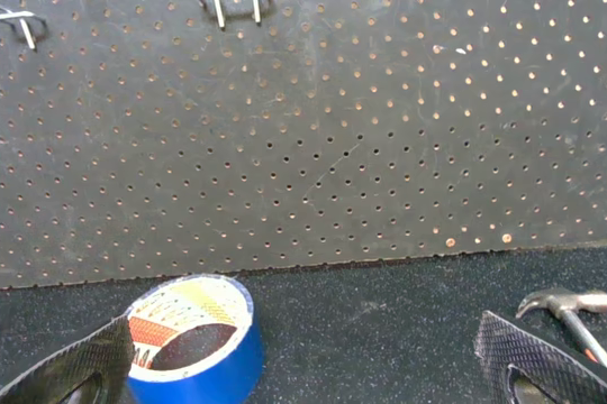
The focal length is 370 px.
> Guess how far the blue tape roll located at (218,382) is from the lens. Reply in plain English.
The blue tape roll located at (218,382) appears at a camera distance of 0.218 meters.
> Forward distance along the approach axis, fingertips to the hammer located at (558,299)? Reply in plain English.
Projected onto the approach axis, the distance from the fingertips to the hammer located at (558,299) comes to 0.137 meters.
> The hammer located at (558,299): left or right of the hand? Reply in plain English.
Relative to the gripper, the hammer located at (558,299) is on the right.
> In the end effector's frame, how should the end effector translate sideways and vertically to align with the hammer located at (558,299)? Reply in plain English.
The in-plane displacement from the gripper axis to the hammer located at (558,299) amounts to 0.186 meters right and 0.117 meters down.
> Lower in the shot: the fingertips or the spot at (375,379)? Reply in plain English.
In the shot, the spot at (375,379) appears lower than the fingertips.
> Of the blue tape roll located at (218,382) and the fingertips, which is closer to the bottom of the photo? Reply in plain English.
The blue tape roll located at (218,382) is nearer the bottom of the photo than the fingertips.
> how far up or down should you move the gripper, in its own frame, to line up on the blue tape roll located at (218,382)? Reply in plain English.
In the gripper's frame, the blue tape roll located at (218,382) sits relative to its pointing line, up or down, at 0.122 meters down.
